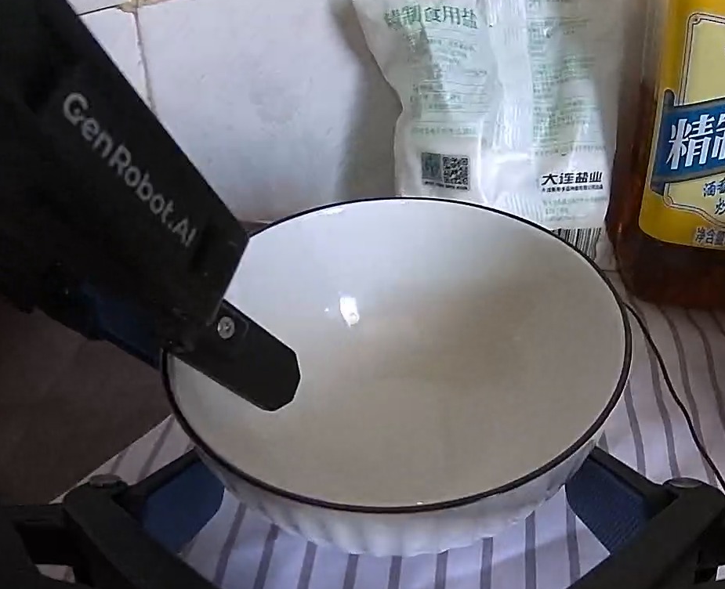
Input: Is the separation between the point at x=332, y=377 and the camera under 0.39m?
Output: Yes.
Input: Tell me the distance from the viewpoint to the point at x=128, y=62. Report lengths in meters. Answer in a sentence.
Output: The point at x=128, y=62 sits about 0.279m away.
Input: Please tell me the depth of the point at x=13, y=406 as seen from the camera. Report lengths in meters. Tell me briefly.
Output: Maybe 0.210m.
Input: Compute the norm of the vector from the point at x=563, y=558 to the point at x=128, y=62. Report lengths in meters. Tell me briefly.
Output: approx 0.303m
